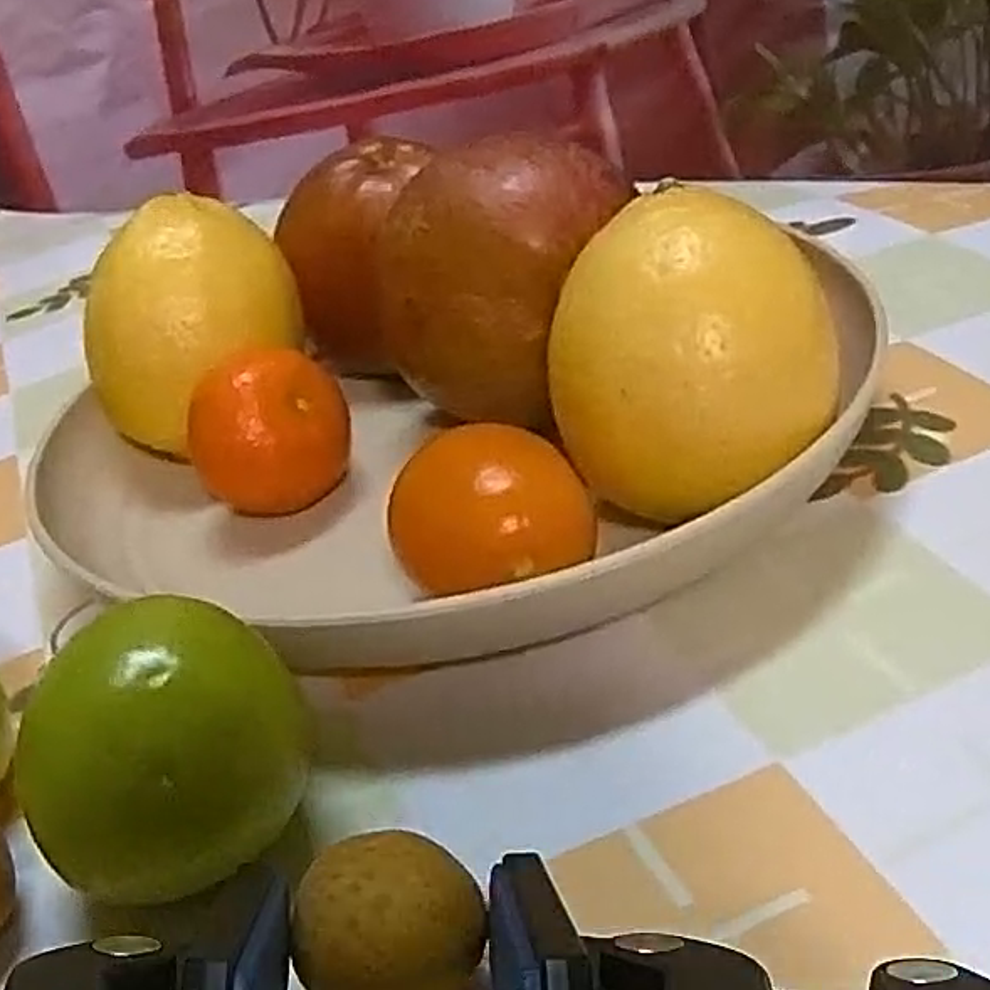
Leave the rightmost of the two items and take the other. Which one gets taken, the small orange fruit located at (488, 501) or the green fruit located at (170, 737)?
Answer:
the green fruit
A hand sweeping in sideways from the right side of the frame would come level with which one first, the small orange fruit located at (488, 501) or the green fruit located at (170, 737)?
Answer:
the small orange fruit
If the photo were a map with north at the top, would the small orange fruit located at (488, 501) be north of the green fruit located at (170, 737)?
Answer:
yes
